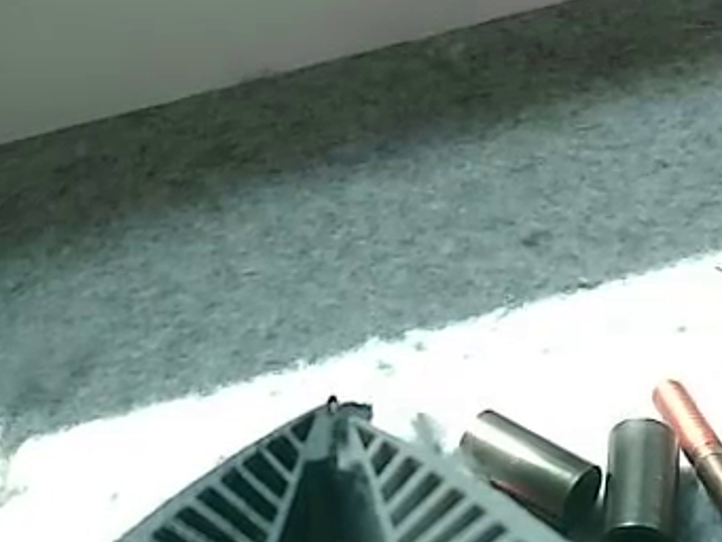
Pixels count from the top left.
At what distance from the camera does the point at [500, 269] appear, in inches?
Maybe 12.5 in.
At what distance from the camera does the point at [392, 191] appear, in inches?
Maybe 14.4 in.
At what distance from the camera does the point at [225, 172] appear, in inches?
Maybe 15.7 in.
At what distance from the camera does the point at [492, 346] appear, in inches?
Maybe 11.5 in.
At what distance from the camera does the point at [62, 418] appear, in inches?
Maybe 11.9 in.
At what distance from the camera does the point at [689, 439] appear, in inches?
Maybe 9.6 in.
